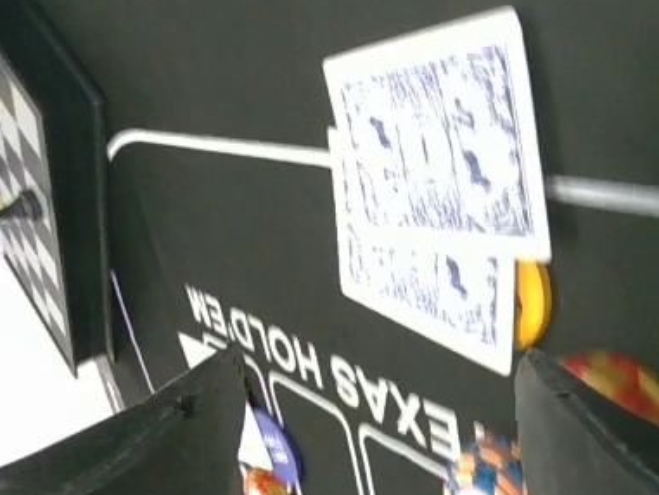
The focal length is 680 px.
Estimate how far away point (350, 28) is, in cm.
21.5
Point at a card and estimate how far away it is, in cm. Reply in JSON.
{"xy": [431, 104], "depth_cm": 19.6}
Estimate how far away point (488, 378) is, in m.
0.227
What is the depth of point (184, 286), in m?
0.421
